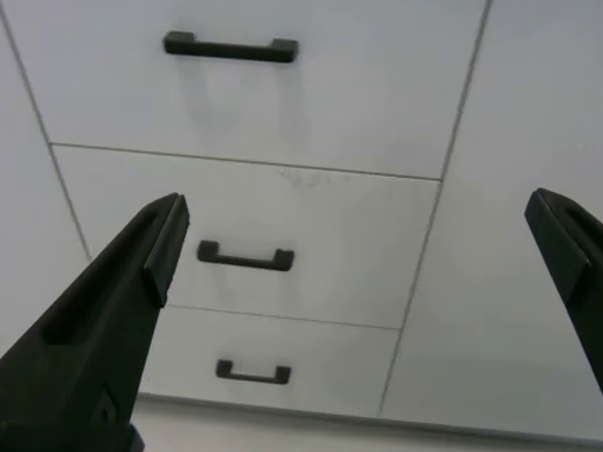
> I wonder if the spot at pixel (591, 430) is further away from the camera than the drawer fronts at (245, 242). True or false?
True.
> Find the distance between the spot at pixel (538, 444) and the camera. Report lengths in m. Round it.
0.73 m.
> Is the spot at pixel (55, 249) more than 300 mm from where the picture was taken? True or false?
True.
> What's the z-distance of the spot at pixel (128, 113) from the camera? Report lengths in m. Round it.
0.41 m.
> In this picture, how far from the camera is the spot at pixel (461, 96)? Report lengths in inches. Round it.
14 in.
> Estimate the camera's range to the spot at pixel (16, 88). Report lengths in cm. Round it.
41 cm.
